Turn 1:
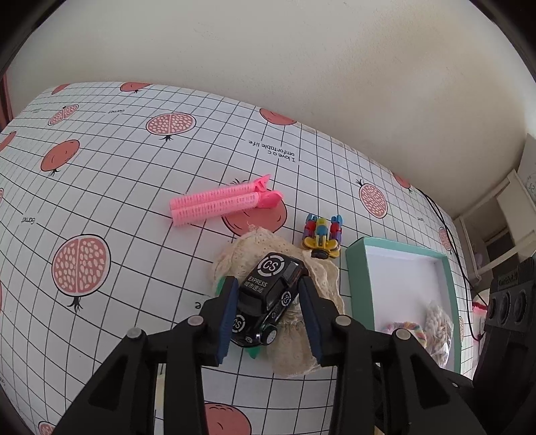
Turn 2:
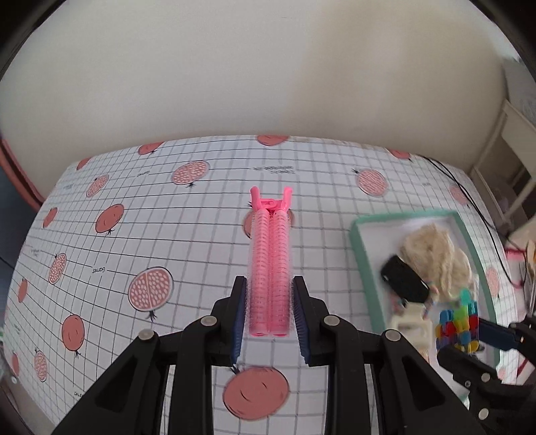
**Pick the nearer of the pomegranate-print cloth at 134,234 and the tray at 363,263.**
The tray is closest.

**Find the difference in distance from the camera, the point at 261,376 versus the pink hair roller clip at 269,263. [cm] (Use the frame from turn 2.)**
Around 5.0cm, I think.

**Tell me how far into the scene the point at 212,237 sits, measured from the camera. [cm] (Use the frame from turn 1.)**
Looks like 17.8cm.

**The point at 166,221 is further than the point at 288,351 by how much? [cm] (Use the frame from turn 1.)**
The point at 166,221 is farther by 5.8cm.

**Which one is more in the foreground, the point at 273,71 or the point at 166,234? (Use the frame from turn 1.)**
The point at 166,234 is closest.

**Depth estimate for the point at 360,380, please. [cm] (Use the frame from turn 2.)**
The camera is 4.1cm from the point at 360,380.

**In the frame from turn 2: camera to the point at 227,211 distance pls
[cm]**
Roughly 30.2cm from the viewpoint.

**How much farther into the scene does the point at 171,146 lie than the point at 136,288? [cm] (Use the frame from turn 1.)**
The point at 171,146 is farther by 8.2cm.

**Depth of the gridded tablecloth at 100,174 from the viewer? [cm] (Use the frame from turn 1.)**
Estimated at 17.8cm.

